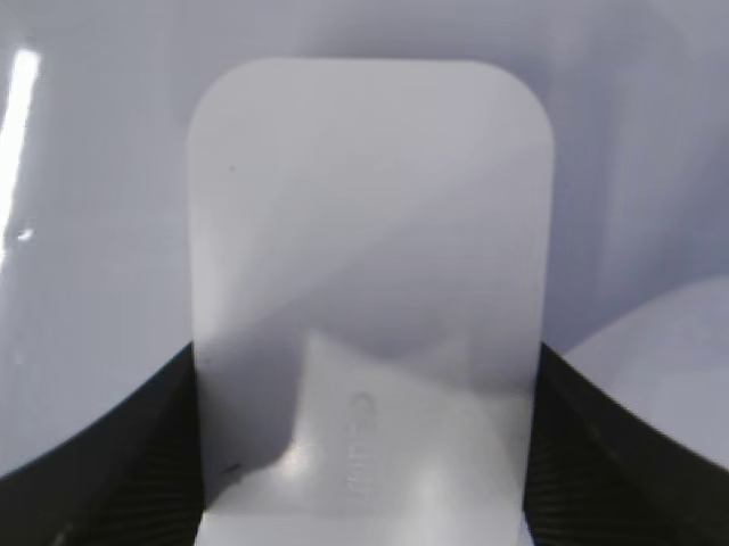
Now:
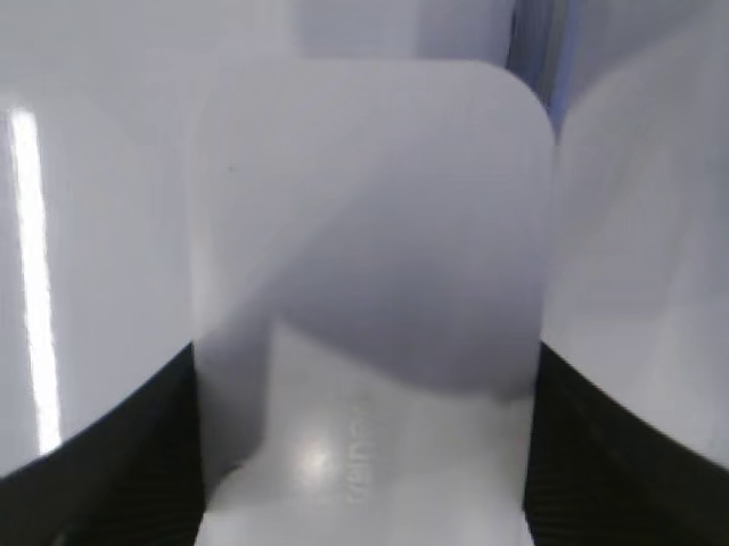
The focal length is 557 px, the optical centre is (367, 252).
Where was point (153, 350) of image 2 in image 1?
out of view
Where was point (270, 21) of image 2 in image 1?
hidden
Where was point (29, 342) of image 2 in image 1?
out of view
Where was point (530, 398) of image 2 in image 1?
on the gripper
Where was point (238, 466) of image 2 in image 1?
moved
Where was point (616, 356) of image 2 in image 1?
out of view
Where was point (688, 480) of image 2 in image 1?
on the gripper
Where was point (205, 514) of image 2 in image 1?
moved
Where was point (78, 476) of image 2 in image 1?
on the gripper
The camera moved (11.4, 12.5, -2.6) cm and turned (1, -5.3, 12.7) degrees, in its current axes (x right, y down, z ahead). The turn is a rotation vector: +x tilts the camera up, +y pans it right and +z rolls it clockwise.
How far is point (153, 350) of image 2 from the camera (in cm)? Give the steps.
Same point in image 1: out of view, so can't triangulate
Estimated depth ≈ 19.6 cm
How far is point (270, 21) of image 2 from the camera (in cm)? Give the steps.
Same point in image 1: hidden, so can't triangulate
Estimated depth ≈ 16.4 cm
